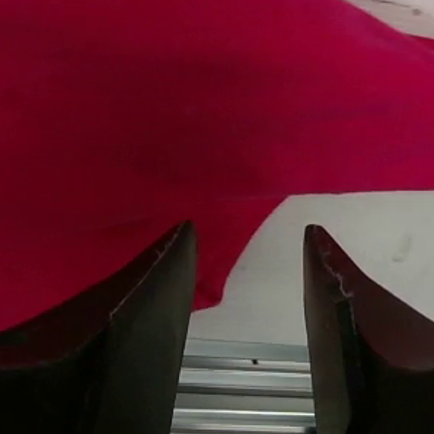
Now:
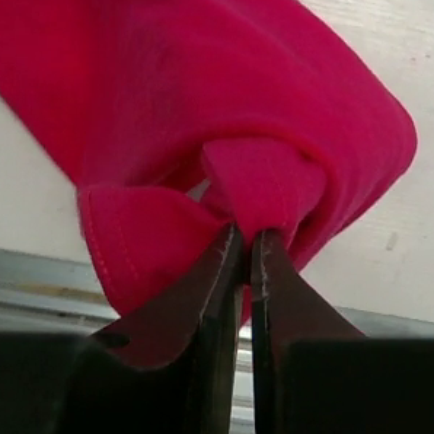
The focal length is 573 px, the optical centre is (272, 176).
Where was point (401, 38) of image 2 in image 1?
out of view
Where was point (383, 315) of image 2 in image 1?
hidden
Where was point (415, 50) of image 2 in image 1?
out of view
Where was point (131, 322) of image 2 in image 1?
on the gripper
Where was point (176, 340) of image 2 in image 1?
on the gripper
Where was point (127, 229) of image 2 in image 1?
moved
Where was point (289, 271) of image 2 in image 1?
on the gripper
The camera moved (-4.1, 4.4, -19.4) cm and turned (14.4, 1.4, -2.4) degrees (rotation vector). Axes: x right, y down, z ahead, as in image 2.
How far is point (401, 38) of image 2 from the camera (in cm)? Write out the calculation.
In image 1: out of view, so can't triangulate
Depth ≈ 39.1 cm
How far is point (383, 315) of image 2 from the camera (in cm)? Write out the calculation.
In image 1: hidden, so can't triangulate
Depth ≈ 43.7 cm
